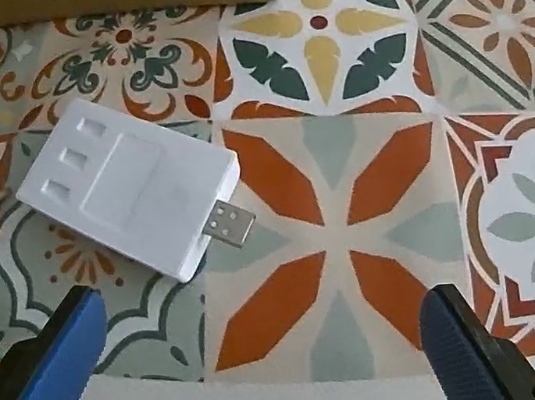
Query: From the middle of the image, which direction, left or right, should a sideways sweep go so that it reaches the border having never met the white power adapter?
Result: right
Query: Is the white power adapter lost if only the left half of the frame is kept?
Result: no
